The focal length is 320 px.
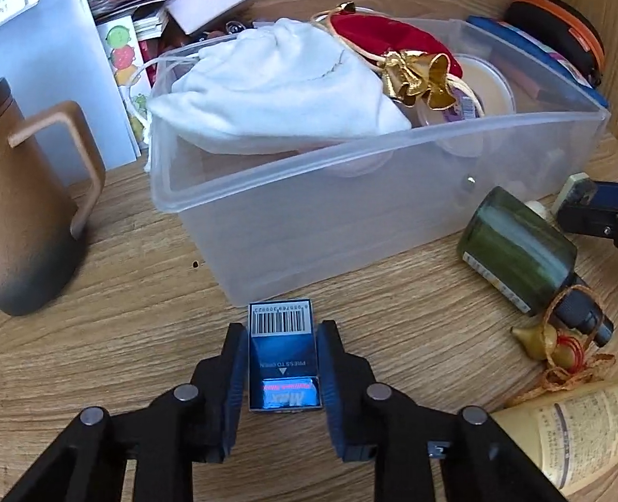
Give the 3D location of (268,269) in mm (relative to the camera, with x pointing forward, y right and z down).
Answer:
(134, -17, 8)

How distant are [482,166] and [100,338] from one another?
204 mm

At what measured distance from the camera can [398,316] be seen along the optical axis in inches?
5.89

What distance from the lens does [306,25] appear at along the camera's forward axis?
5.34 inches

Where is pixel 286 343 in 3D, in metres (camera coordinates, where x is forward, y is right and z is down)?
(0.119, -0.008, 0.036)

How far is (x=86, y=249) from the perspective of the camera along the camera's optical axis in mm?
164

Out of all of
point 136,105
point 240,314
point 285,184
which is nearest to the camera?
point 285,184

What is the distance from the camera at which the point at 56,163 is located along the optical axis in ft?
0.616

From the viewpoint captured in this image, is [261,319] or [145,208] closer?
[261,319]

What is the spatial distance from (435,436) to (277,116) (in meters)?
0.121

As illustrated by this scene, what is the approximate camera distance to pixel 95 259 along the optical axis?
157mm

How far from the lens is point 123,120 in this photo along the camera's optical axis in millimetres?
195

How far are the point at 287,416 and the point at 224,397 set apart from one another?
71mm

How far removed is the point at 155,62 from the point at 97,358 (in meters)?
0.189

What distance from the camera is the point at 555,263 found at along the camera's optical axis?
4.58 inches

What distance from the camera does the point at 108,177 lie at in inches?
8.11

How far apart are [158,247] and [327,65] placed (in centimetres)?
12.8

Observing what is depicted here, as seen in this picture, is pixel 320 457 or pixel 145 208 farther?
pixel 145 208

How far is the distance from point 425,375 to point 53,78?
0.954ft

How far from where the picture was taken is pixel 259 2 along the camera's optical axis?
23.2cm

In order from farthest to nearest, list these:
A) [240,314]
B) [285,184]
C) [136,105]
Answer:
[136,105]
[240,314]
[285,184]

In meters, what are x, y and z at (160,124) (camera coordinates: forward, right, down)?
(0.108, -0.057, -0.050)

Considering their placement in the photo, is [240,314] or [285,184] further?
[240,314]
